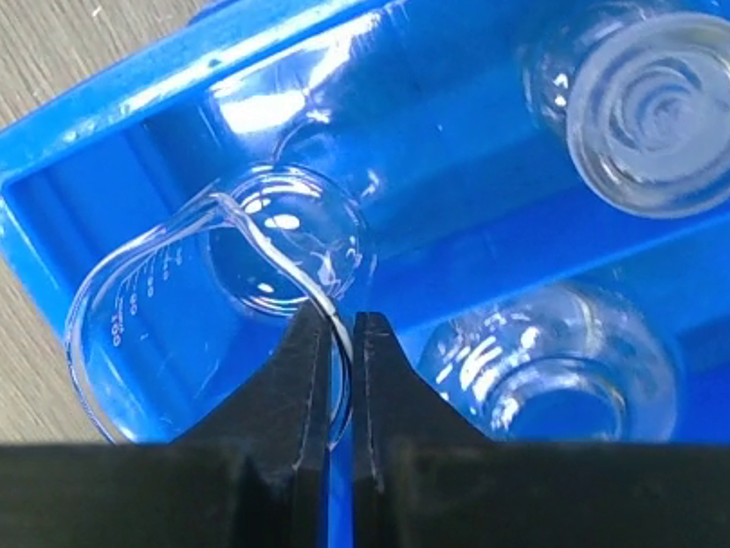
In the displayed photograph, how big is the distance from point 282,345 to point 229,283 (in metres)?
0.090

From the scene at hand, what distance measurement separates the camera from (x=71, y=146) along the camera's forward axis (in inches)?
5.95

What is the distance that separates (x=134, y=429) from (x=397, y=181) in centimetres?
11.3

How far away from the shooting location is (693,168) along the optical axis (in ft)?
0.436

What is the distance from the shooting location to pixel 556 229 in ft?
0.663

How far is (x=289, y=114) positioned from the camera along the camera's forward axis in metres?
0.227

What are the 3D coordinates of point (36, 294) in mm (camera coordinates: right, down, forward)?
(-78, 5, 167)

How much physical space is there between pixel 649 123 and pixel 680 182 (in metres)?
0.014

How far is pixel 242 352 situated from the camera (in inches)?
8.42

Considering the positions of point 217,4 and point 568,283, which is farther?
point 568,283

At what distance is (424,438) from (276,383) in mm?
27

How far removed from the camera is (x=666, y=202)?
0.136 m

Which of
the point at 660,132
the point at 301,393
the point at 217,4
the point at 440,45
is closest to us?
the point at 301,393

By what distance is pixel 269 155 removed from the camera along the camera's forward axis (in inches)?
9.22

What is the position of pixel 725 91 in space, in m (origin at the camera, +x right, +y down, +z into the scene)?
(0.065, -0.033, 0.126)

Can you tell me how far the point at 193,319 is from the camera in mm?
200

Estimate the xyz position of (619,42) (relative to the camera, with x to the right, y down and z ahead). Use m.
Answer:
(0.046, -0.042, 0.125)

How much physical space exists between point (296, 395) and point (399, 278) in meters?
0.130

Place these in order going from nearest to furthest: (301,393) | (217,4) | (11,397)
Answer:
(301,393) < (217,4) < (11,397)

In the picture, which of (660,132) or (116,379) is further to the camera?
(116,379)

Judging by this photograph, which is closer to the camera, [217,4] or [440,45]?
[217,4]

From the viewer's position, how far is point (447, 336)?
0.203 metres

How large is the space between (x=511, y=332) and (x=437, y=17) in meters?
0.097
